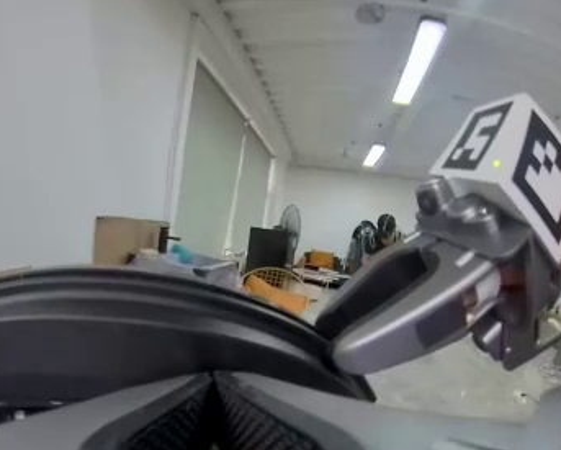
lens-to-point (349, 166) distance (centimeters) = 568
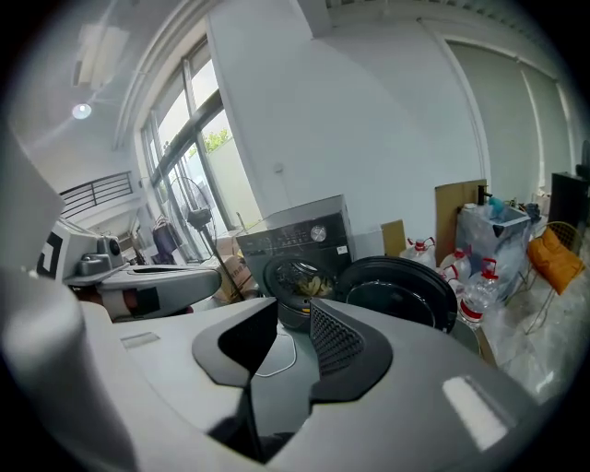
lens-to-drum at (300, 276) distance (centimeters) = 105
